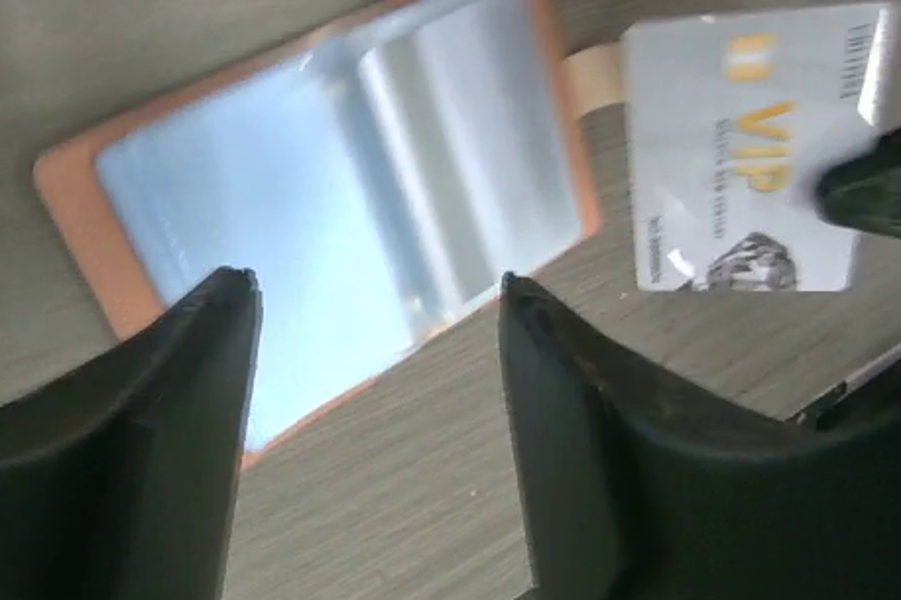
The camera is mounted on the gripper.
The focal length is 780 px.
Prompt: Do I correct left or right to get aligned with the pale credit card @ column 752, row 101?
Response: right

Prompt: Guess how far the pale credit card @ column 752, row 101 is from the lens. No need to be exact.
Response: 18 cm

